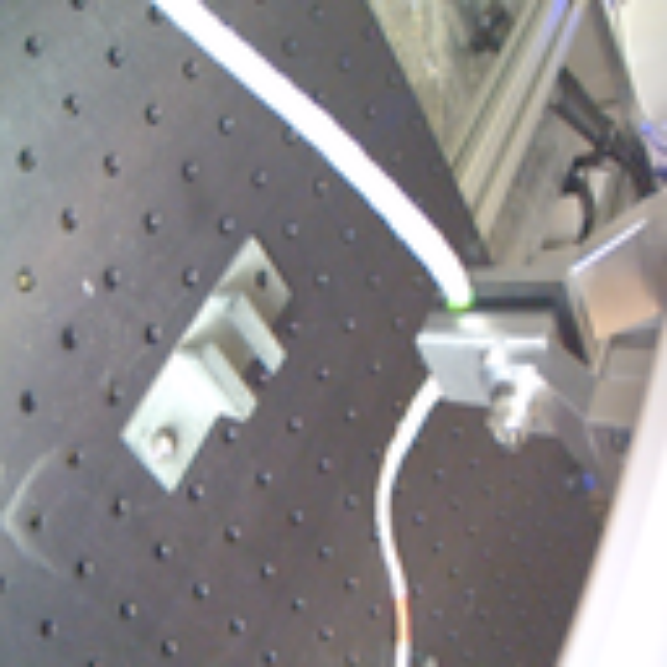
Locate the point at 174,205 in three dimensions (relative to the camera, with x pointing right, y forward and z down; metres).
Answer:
(-0.066, 0.226, -0.042)

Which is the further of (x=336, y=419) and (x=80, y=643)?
(x=336, y=419)

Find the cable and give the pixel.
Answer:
(351,169)

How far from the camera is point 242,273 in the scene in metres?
0.24

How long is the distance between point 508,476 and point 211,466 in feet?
0.74

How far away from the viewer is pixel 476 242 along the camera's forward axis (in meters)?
0.35

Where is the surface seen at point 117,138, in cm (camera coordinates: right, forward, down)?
(-8.7, 21.0, -6.1)

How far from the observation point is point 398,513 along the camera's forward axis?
1.007 ft

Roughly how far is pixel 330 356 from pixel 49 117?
0.16 m

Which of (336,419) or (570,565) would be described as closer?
(336,419)

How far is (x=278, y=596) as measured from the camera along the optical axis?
0.26m

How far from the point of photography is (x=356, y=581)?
28.9 cm

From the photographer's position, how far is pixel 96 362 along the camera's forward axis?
20.7 centimetres

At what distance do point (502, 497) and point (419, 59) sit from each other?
30.9 cm

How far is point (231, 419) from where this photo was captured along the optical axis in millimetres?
243

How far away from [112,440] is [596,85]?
2.722 ft

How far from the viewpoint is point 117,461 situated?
212 mm

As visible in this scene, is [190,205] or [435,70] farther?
[435,70]
